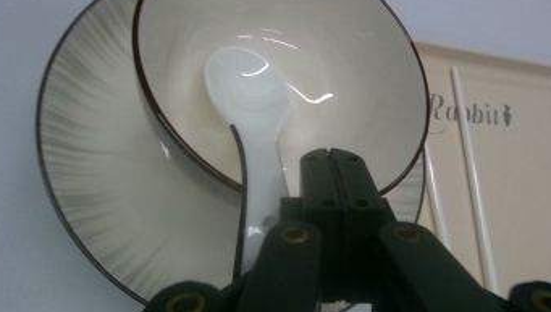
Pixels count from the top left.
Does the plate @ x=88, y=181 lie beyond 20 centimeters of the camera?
nope
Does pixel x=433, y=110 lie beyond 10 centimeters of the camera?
yep
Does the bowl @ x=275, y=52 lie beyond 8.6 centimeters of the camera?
yep
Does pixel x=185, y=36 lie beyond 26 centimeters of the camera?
nope
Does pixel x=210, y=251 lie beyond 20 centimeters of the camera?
nope
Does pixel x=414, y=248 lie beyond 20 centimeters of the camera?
nope
